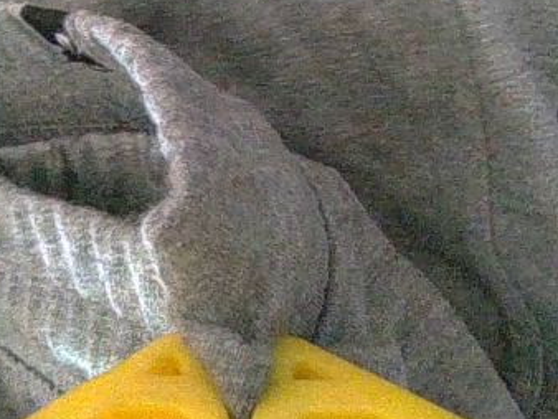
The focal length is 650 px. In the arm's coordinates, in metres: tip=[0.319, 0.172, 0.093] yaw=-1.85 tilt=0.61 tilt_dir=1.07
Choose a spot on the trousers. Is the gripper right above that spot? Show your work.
Trousers: pixel (225, 218)
Going straight down, the gripper lands at: (325, 300)
Offset right in the picture ≈ -0.006 m
Offset up in the picture ≈ 0.022 m
Picture right, in the arm's axes = (cos(yaw), sin(yaw)) = (cos(-1.85), sin(-1.85)) = (-0.276, -0.961)
Picture up, in the arm's axes = (-sin(yaw), cos(yaw)) = (0.961, -0.276)
Move = offset right × picture right + offset up × picture up = -0.006 × (-0.276, -0.961) + 0.022 × (0.961, -0.276) = (0.023, 0.000) m
New position = tip + move = (0.319, 0.172) + (0.023, 0.000) = (0.342, 0.172) m
Distance to move = √(0.023² + 0.000²) = 0.023 m
Lined up (within 0.02 m)? 0.023 ≥ 0.02, so no
